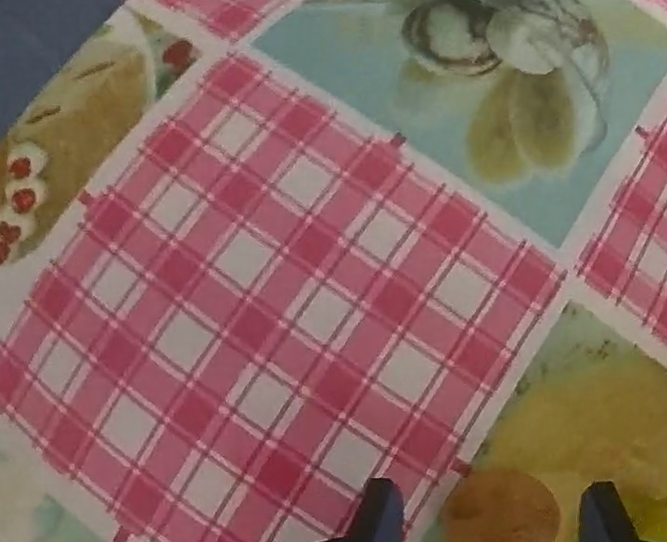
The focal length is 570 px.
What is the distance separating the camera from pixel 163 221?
0.153 metres

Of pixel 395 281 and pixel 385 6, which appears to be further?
pixel 385 6

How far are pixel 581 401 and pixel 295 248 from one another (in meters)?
0.088

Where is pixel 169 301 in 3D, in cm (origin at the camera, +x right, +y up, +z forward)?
(-4.4, -0.7, 14.7)

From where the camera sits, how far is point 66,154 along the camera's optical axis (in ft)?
0.521

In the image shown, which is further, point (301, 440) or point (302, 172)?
point (302, 172)

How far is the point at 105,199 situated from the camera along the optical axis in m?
0.155

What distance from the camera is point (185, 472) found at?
0.134 m

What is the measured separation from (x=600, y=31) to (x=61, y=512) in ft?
0.750

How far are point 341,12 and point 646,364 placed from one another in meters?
0.146

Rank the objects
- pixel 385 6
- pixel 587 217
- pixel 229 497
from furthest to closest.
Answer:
pixel 385 6
pixel 587 217
pixel 229 497

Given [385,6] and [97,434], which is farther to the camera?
[385,6]

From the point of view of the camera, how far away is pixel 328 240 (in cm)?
15.2

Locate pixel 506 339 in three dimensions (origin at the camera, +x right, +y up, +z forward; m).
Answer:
(0.046, -0.018, 0.146)

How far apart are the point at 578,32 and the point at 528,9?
0.064 ft

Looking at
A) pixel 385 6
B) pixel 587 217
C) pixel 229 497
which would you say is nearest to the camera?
pixel 229 497

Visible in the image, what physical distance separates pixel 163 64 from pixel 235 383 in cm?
10.1

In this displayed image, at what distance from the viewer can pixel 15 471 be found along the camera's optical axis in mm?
133

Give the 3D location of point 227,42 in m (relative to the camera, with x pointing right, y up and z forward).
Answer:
(-0.037, 0.072, 0.171)

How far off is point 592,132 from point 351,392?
0.363ft

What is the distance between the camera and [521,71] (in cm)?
17.1

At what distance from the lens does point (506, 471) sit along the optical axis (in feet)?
0.426

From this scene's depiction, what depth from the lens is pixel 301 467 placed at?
136 millimetres
